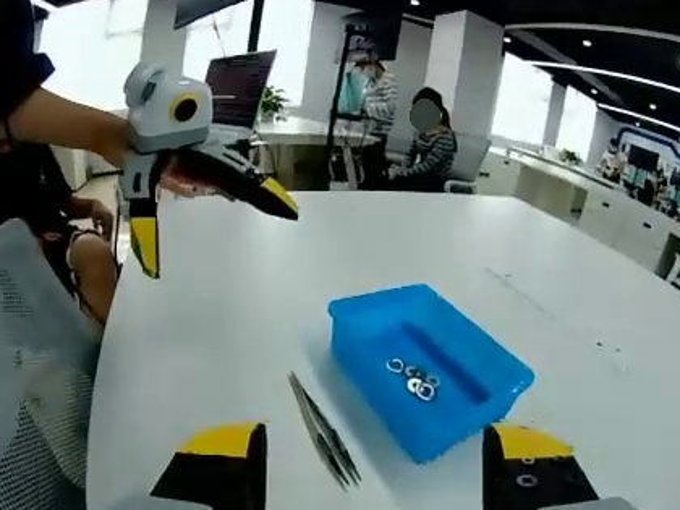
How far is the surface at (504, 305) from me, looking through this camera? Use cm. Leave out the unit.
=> 44.5
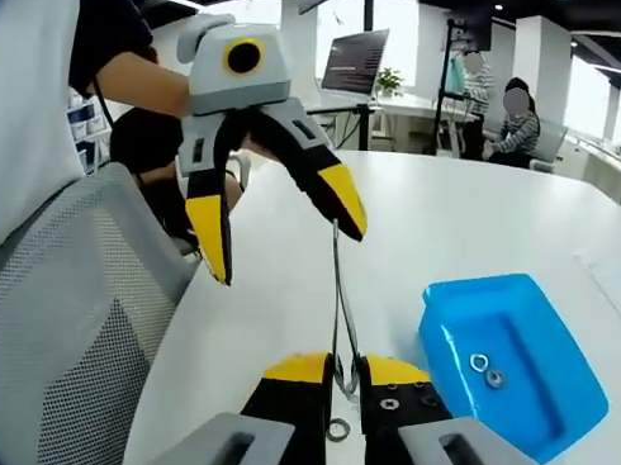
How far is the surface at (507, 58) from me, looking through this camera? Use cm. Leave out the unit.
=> 277.6
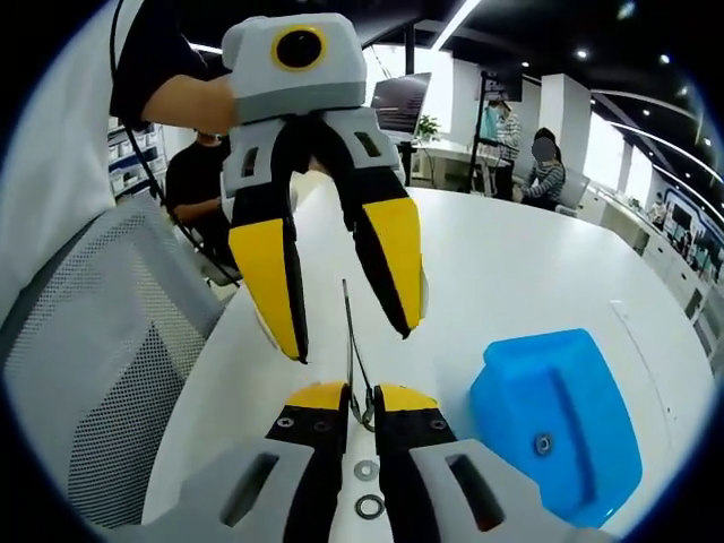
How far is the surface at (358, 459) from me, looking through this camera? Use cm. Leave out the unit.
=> 12.4
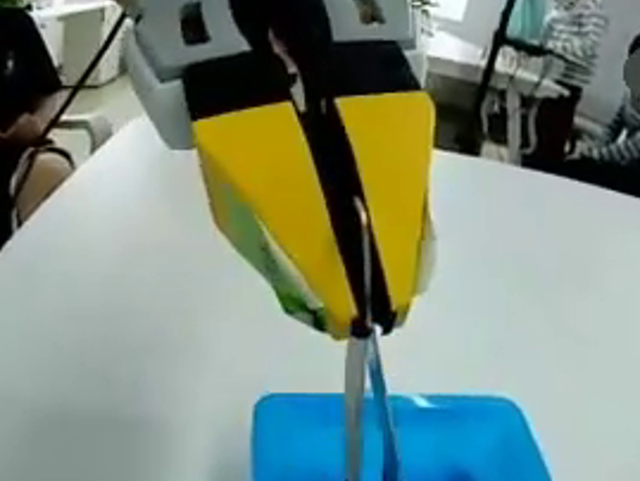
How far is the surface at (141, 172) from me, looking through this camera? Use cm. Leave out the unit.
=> 51.5
